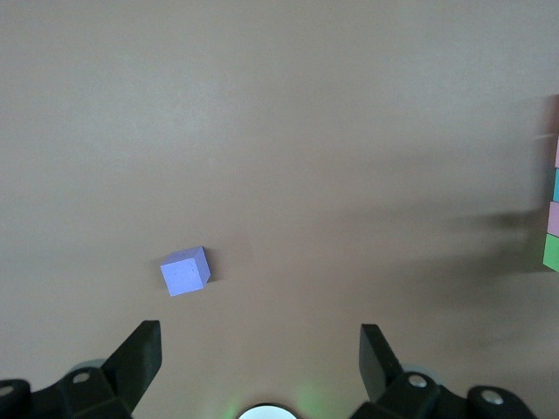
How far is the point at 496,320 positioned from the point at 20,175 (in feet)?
3.058

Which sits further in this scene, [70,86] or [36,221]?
[36,221]

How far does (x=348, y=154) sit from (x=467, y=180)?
0.717 ft

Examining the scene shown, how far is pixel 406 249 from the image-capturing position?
0.626m

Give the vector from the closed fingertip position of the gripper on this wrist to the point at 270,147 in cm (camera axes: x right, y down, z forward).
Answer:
(-1.0, -17.6, 41.9)

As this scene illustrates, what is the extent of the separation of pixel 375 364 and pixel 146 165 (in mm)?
559

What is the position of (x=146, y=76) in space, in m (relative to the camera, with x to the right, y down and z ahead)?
(-0.225, -0.227, 0.556)

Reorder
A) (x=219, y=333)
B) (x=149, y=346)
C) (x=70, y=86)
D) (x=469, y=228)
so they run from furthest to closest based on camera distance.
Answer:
(x=219, y=333) → (x=469, y=228) → (x=70, y=86) → (x=149, y=346)

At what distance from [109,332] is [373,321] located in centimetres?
52.5

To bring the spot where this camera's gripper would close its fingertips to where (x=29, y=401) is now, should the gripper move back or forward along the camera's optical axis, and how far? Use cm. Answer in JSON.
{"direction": "back", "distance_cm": 6.6}

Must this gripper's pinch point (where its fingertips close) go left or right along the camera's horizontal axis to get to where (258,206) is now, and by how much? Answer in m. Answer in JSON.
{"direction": "left", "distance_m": 0.031}

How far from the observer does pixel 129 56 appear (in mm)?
548

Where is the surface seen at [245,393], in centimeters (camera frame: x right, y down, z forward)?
(-7.6, 37.8, 70.5)

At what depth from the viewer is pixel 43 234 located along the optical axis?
62.3 cm

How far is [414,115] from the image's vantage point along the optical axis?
0.569m

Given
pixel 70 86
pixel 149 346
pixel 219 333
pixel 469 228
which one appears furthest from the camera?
pixel 219 333

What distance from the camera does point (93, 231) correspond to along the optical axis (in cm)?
62.2

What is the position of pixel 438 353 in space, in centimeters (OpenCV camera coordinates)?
(31.6, 28.2, 67.8)

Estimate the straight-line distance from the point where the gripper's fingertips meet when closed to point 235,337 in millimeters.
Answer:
548

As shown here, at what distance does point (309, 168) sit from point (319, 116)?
0.088 metres

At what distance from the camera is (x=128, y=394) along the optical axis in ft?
0.403

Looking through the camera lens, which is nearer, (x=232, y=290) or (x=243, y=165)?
(x=243, y=165)

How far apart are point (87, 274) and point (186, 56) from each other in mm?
441

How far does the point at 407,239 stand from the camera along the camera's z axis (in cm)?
62.2

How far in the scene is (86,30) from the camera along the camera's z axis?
539mm

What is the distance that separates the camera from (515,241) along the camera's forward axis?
0.621 m

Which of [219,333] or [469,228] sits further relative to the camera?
[219,333]
